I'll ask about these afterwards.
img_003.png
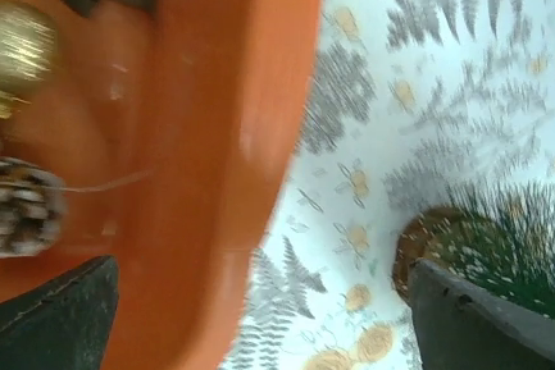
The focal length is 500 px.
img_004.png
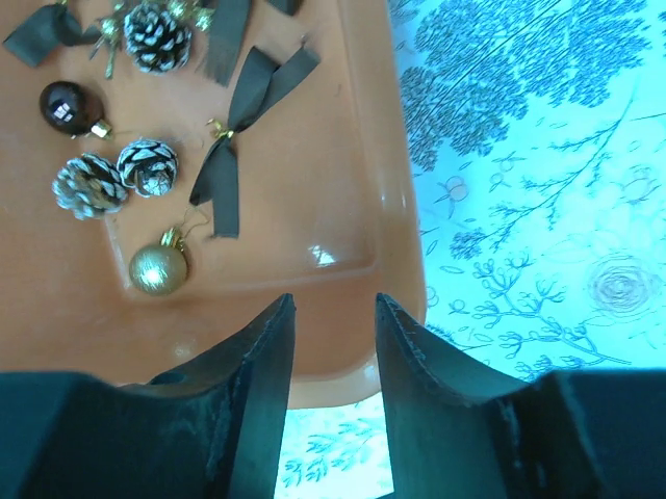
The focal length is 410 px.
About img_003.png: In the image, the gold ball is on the left.
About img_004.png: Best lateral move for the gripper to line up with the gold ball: left.
